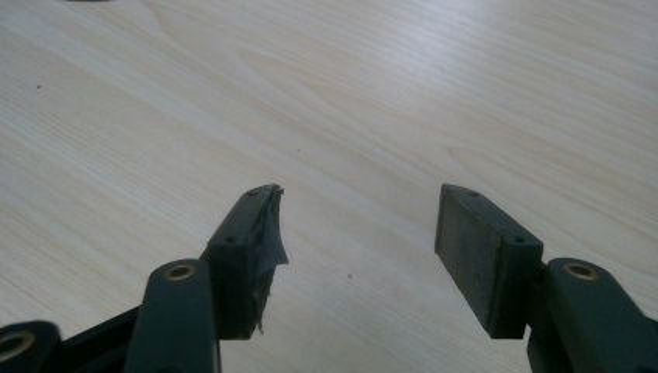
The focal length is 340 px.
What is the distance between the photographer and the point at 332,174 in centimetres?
18.8

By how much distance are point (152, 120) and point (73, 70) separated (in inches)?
2.56

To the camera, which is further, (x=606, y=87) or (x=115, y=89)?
(x=606, y=87)

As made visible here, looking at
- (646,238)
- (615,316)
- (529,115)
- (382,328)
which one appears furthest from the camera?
(529,115)

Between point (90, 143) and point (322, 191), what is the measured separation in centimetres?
13.0

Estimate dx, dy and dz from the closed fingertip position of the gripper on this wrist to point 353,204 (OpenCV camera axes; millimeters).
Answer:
(4, 3, 69)

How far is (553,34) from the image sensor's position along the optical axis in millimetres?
261

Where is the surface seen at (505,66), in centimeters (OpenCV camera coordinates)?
(12.7, -8.6, 24.1)

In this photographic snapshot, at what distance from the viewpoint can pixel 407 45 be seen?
0.241 m

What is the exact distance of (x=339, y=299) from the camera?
0.521 feet

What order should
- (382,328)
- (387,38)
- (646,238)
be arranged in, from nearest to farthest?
(382,328) → (646,238) → (387,38)

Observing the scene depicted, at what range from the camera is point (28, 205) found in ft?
0.545

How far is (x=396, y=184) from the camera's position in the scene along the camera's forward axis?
18.9 cm

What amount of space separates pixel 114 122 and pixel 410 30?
0.208 metres

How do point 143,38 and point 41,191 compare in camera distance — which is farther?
point 143,38

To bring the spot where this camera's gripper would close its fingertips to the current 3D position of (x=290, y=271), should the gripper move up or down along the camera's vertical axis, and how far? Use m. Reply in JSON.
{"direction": "down", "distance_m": 0.034}

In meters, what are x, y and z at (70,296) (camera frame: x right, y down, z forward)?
(-0.115, 0.049, 0.150)

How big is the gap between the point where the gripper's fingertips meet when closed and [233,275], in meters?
0.052

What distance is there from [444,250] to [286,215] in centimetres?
9.1

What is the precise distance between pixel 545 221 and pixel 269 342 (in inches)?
6.28

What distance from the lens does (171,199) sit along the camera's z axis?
6.85 inches

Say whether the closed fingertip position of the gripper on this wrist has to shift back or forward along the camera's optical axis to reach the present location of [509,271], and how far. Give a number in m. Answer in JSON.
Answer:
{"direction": "back", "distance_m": 0.041}

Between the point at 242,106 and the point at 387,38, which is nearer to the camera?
the point at 242,106

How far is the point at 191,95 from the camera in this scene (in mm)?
205

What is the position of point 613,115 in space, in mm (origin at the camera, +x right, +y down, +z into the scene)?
(194, -48, 227)

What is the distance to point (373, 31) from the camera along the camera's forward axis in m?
0.245
